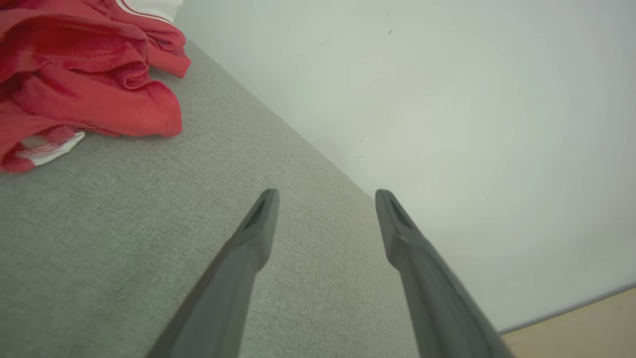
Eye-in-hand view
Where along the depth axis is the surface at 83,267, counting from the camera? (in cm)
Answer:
12.9
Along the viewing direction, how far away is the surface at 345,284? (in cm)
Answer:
26.5
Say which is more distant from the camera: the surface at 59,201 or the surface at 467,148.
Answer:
surface at 467,148
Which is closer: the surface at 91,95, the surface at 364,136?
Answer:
surface at 91,95
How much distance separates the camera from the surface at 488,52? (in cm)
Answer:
51.6
